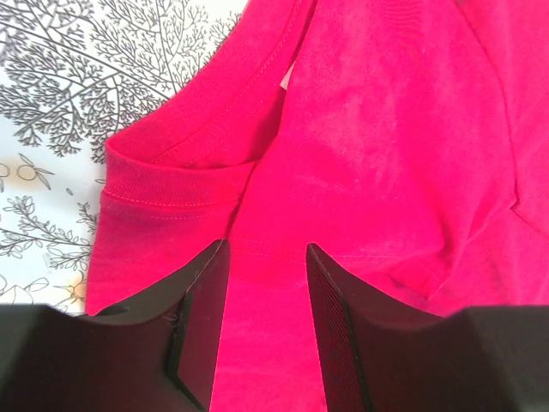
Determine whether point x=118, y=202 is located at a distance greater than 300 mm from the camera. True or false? false
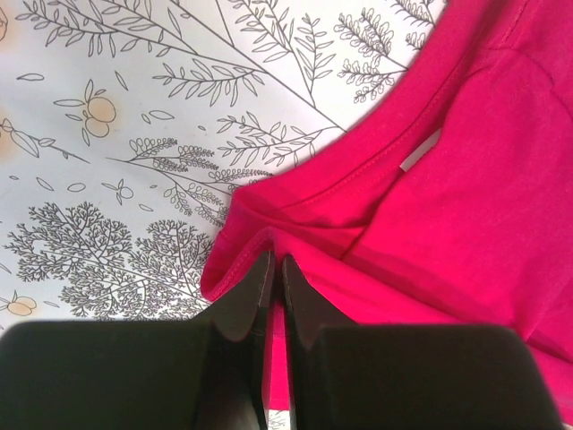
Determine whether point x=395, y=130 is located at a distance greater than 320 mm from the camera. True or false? false
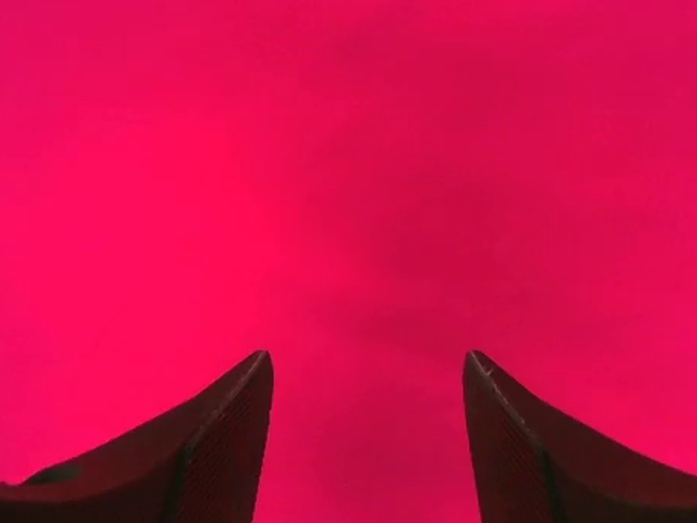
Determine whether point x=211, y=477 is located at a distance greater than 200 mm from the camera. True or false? false
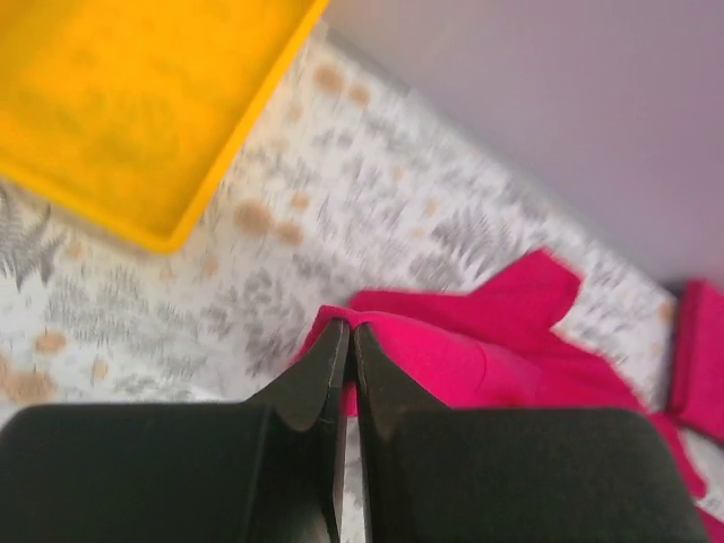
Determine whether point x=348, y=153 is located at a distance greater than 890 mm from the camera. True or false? false
